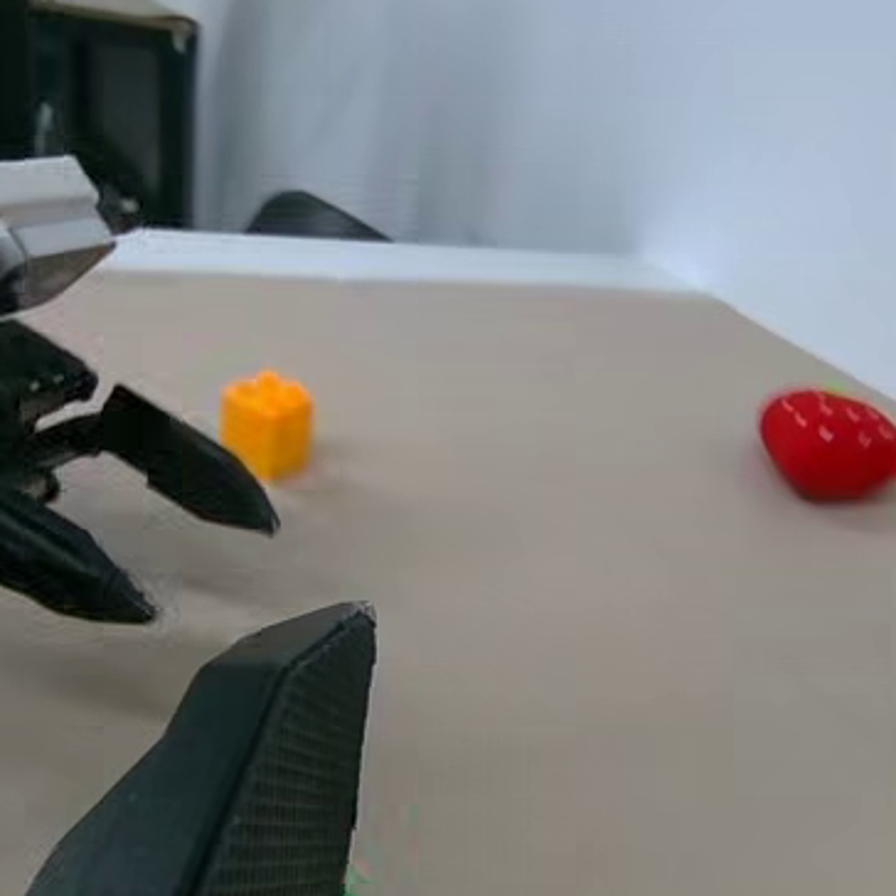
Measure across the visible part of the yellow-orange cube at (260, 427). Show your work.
True size ≈ 4.2 cm
Endpoints: (220, 427), (313, 427)
Size in pixels = 313 - 220 = 93 px
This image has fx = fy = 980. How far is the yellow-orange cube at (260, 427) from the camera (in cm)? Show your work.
Depth = focal length × true size / size in pixels = 980 × 4.2 / 93 = 44.3 cm
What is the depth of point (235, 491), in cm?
34.9
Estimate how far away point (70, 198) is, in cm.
27.8
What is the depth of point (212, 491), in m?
0.349
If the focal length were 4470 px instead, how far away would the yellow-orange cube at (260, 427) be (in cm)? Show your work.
Depth = focal length × true size / size in pixels = 4470 × 4.2 / 93 = 201.9 cm
